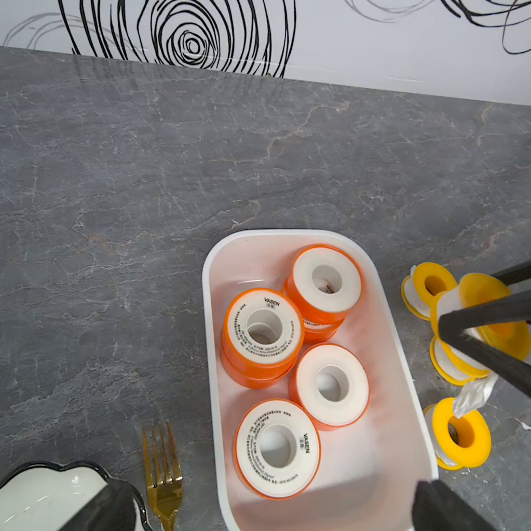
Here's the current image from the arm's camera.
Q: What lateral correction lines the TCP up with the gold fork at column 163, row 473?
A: 8.7 centimeters to the left
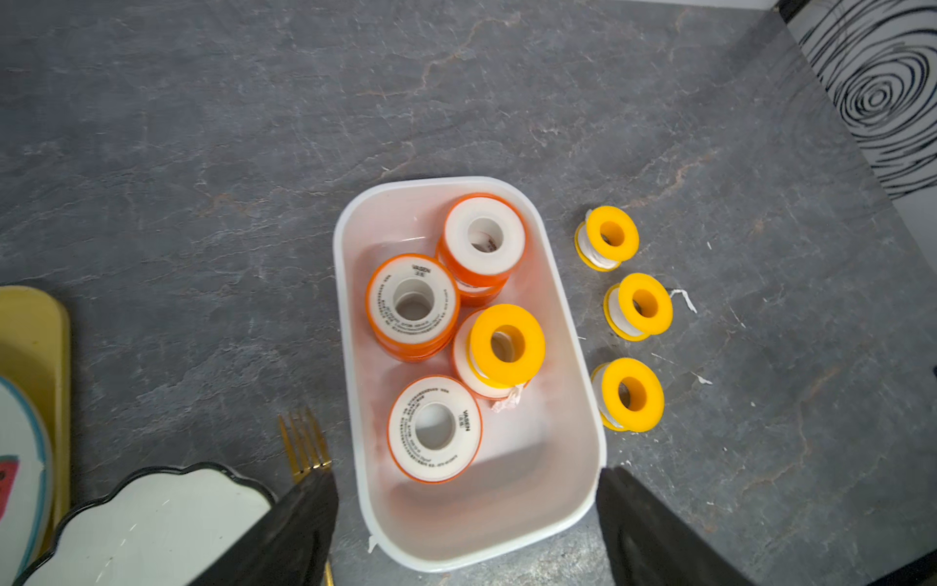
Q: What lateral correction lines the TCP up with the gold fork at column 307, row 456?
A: 11.9 centimeters to the left
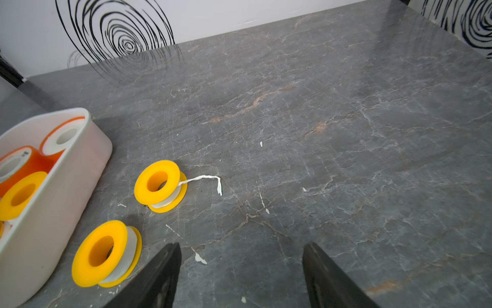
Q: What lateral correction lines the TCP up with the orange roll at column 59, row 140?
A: 27.4 centimeters to the left
